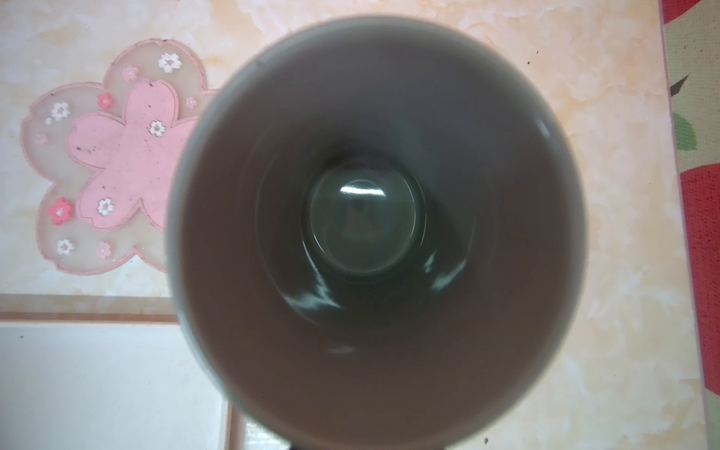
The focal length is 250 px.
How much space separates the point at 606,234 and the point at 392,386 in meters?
0.209

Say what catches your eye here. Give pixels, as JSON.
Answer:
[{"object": "grey cup", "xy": [374, 218]}]

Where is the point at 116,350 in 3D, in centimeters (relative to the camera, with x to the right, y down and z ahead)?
(-14.8, 7.6, 15.1)

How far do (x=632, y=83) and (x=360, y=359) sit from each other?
287 millimetres

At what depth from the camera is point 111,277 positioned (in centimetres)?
15.8

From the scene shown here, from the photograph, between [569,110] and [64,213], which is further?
[569,110]

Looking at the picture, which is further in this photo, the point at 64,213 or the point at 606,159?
the point at 606,159

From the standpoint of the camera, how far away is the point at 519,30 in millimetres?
201

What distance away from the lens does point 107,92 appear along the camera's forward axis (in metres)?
0.171

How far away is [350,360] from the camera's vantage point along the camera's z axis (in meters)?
0.080

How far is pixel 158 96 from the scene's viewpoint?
0.566 ft

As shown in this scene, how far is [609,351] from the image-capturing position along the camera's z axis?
17.4 centimetres

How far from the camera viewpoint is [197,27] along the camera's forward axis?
0.182 m

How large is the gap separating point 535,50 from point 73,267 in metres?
0.355

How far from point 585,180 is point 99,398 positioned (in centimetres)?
34.7

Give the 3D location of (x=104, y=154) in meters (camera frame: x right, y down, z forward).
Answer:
(-0.170, -0.038, 0.165)

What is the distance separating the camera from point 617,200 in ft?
0.619

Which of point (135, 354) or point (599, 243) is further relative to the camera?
point (599, 243)
